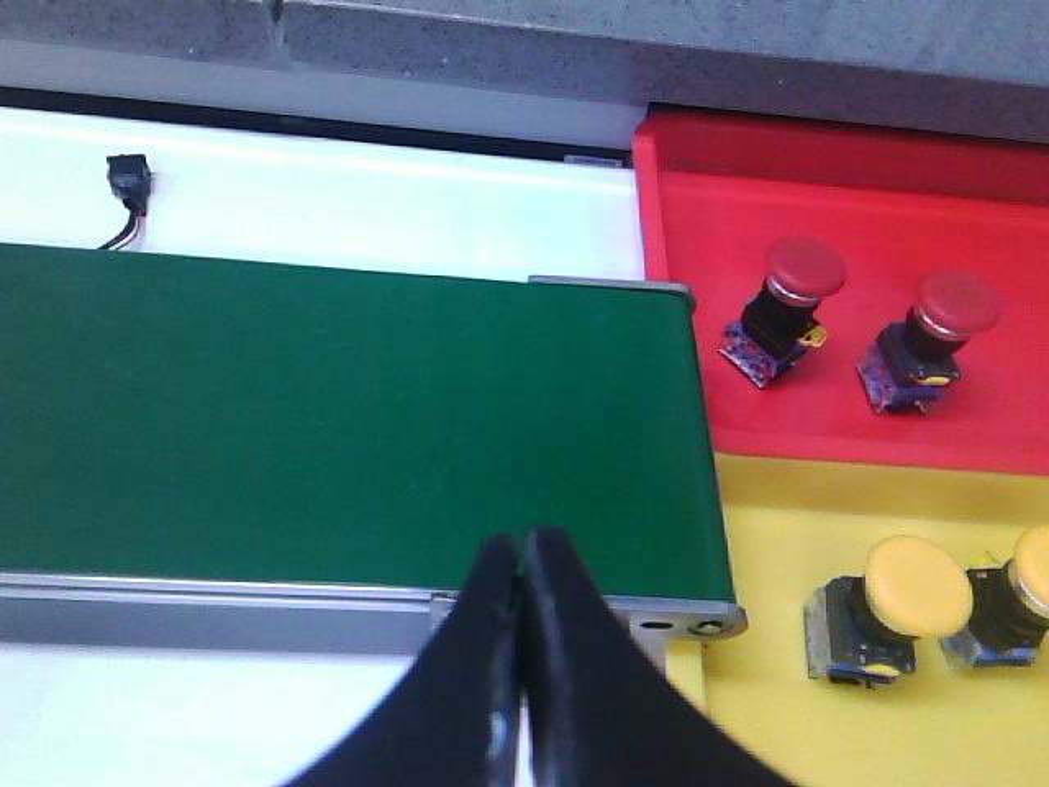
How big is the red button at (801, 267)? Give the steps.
Real size ≈ 3.5 cm
Endpoints: (769, 267), (844, 267)
Apparent size = 844 − 769 = 75 px
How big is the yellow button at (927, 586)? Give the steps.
Real size ≈ 3.7 cm
Endpoints: (866, 586), (969, 586)
Apparent size = 969 − 866 = 103 px
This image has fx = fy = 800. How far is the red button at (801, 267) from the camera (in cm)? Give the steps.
Distance = focal length × real size / apparent size = 800 × 3.5 / 75 = 37.3 cm
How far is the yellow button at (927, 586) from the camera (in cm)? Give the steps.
Distance = focal length × real size / apparent size = 800 × 3.7 / 103 = 28.7 cm
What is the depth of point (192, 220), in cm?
46.5
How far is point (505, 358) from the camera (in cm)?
34.2
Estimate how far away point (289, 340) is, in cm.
33.6
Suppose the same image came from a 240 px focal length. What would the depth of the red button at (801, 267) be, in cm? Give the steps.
Distance = focal length × real size / apparent size = 240 × 3.5 / 75 = 11.2 cm
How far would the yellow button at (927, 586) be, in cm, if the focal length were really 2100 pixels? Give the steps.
Distance = focal length × real size / apparent size = 2100 × 3.7 / 103 = 75.4 cm
